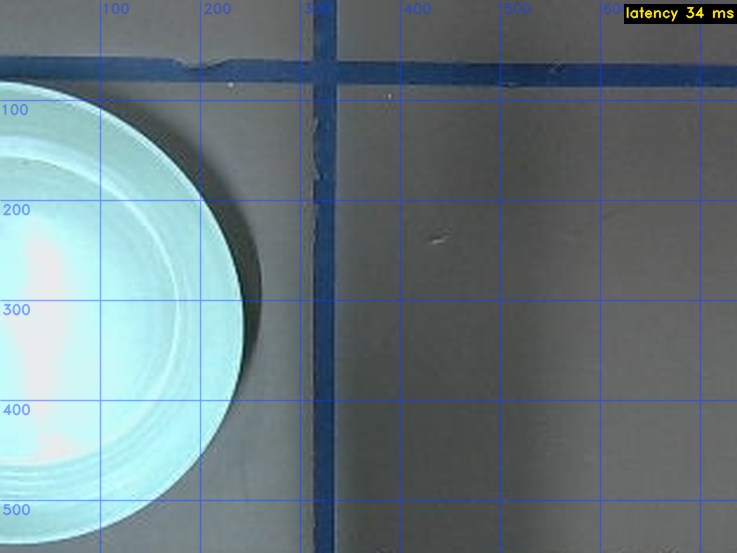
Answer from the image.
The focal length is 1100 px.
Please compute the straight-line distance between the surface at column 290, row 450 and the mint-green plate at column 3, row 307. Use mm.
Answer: 142 millimetres.
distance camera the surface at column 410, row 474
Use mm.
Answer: 513 millimetres.
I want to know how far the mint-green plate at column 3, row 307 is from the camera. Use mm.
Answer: 482 millimetres.
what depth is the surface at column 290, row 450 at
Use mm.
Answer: 507 millimetres.
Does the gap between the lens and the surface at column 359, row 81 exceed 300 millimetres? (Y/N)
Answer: Y.
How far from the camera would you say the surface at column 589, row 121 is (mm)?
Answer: 493 millimetres.
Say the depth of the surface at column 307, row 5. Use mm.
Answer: 478 millimetres.
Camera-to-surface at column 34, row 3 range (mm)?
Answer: 471 millimetres.
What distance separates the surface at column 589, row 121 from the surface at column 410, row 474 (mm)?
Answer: 181 millimetres.
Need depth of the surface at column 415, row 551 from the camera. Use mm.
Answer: 519 millimetres.
